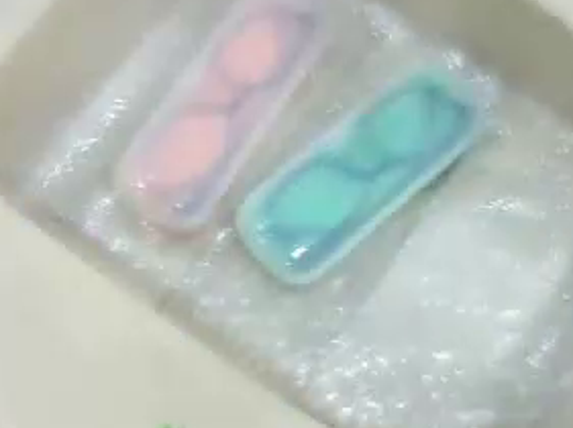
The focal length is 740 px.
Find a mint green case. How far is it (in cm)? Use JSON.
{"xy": [331, 196], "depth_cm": 44.4}
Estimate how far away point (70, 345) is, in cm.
40.9
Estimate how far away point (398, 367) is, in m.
0.428
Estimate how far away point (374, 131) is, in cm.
45.5
